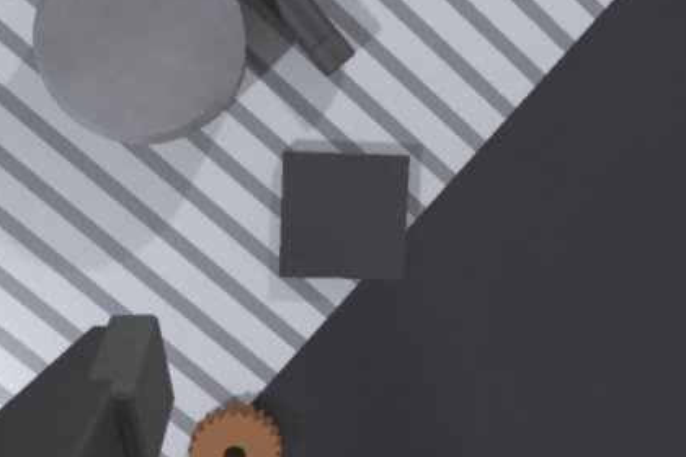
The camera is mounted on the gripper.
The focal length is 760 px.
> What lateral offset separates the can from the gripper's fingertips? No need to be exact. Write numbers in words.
ten centimetres to the left
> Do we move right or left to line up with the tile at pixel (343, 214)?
left
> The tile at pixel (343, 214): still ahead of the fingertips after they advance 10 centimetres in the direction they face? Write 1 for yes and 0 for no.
1
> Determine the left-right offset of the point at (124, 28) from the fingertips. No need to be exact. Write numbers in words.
eleven centimetres to the left
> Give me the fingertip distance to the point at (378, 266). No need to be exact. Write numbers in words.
twenty-five centimetres
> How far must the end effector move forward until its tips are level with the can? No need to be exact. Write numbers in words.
twenty-one centimetres
